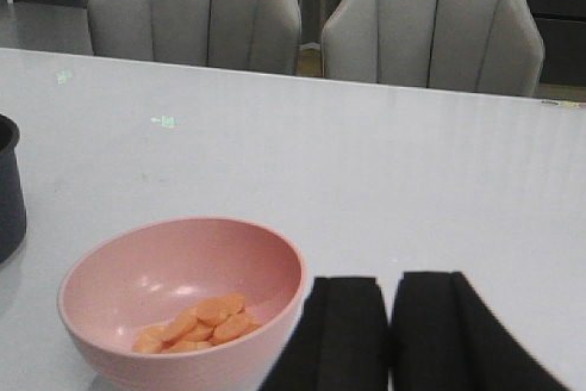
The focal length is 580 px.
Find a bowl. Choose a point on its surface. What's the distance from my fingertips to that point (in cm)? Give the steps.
Where the fingertips would meet: at (390, 320), depth ≈ 11.7 cm
Bowl: at (149, 273), depth ≈ 37.6 cm
Forward = object depth - fingertip depth = 37.6 - 11.7 = 25.9 cm
Right of the fingertips ≈ -14.7 cm
Down from the fingertips ≈ 4.1 cm
Straight-line distance = sqrt(forward^2 + right^2 + down^2) = sqrt(25.9^2 + (-14.7)^2 + 4.1^2) = 30.1 cm
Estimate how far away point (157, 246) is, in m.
0.39
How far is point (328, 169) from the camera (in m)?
0.62
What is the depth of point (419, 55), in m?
1.33
